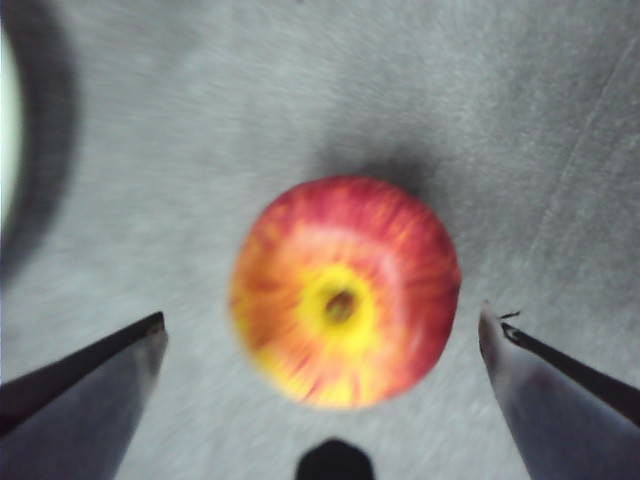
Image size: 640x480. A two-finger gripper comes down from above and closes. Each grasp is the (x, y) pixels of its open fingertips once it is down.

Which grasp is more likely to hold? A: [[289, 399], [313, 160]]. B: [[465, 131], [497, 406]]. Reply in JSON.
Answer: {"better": "A", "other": "slips"}

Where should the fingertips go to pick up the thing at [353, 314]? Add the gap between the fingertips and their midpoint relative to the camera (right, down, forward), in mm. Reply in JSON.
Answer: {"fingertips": [[300, 166], [401, 411]], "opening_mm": 90, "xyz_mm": [7, 16, 154]}

